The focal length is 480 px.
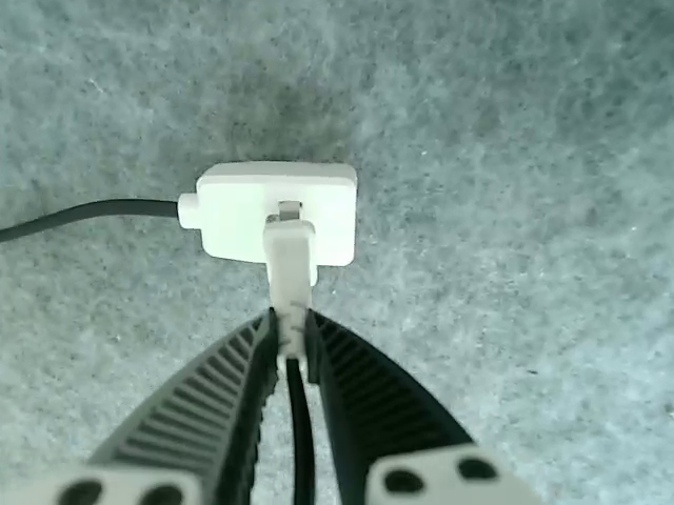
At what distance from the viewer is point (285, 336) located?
0.438ft

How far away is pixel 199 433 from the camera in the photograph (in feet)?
0.28

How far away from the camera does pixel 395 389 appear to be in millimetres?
99

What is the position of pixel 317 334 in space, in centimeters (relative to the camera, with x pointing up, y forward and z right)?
(-2.2, 12.2, -0.2)

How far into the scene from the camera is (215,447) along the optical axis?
0.08 meters

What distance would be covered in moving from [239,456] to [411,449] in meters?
0.03

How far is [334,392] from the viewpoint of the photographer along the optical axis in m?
0.10

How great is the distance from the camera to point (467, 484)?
0.07 m

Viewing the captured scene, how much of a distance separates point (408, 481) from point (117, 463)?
48 mm

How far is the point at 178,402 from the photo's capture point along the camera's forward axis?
95mm

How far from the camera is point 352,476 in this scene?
0.08 m

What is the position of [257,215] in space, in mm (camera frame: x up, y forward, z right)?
(10, 150, -22)

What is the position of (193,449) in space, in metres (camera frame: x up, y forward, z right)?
(-0.034, 0.082, -0.023)

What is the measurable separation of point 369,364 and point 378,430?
2.2 cm

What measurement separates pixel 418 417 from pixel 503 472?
1.9 centimetres

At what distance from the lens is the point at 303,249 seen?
0.438 ft

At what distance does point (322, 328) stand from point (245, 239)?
4.6cm
